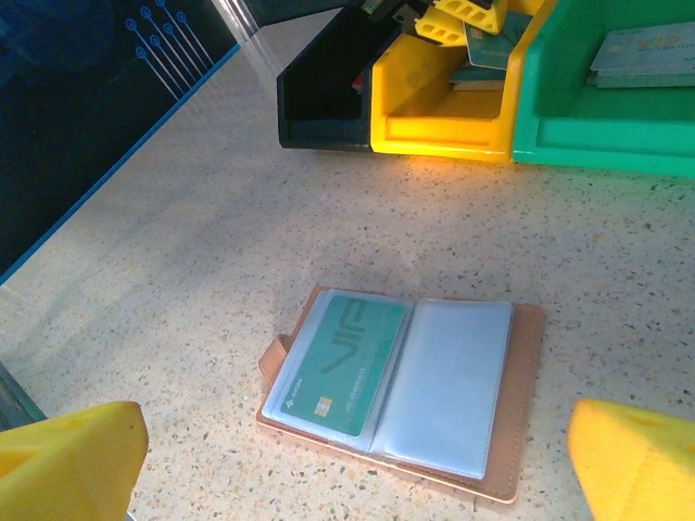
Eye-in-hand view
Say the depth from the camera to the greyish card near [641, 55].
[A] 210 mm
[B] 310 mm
[B]
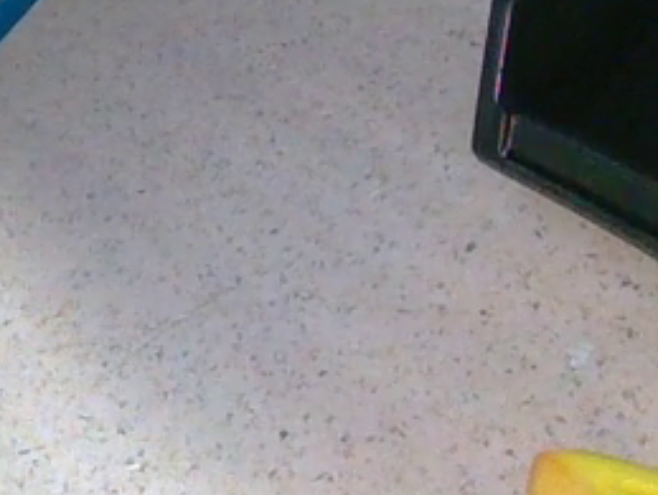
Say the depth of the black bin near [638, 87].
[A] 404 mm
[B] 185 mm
[A]
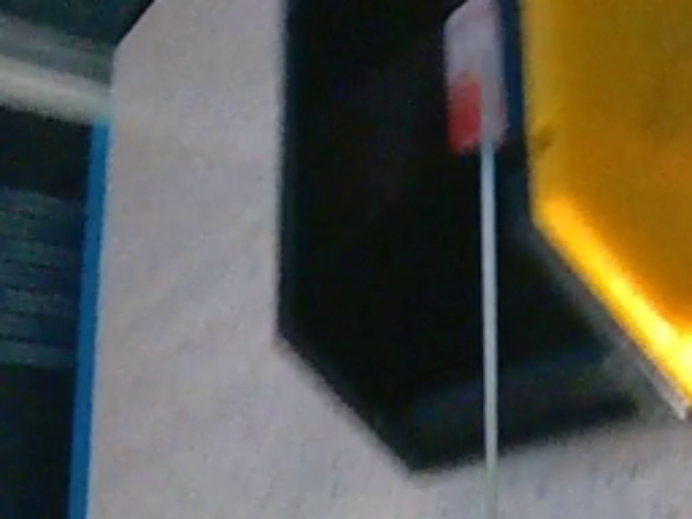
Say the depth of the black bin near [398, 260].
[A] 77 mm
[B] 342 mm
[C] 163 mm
[B]
